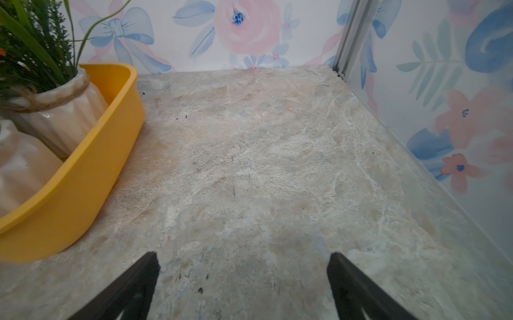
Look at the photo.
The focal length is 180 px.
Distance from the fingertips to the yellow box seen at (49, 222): 0.169 meters.
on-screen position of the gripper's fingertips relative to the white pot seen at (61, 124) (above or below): Below.
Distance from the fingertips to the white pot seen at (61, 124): 0.268 meters.
